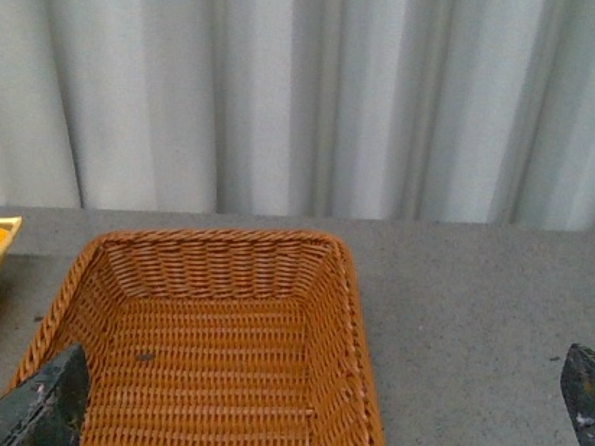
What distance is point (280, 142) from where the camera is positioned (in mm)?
676

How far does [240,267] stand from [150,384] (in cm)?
14.4

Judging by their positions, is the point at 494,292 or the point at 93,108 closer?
the point at 494,292

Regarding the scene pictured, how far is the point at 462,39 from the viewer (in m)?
0.647

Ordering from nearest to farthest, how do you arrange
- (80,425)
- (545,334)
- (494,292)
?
(80,425)
(545,334)
(494,292)

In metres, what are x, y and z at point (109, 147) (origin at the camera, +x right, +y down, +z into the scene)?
(-0.228, -0.091, 0.684)

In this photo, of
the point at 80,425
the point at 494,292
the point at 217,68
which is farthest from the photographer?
the point at 217,68

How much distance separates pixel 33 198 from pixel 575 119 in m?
0.661

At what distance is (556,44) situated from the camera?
2.132 ft

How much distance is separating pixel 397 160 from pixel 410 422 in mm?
346

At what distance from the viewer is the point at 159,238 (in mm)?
532

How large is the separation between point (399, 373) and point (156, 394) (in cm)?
19.9

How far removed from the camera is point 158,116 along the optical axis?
25.42 inches

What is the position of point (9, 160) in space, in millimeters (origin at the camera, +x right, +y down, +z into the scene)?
(-348, -75, 674)

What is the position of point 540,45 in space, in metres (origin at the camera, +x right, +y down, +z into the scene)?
(0.258, -0.189, 0.624)

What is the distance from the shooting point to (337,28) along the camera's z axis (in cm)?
64.4

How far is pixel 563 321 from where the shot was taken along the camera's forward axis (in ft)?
1.829

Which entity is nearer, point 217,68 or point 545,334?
point 545,334

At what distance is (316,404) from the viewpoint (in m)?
0.423

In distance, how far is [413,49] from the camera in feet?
2.076

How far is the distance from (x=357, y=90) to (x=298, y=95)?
0.231ft

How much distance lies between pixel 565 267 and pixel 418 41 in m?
0.295

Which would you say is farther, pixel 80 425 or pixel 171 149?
pixel 171 149
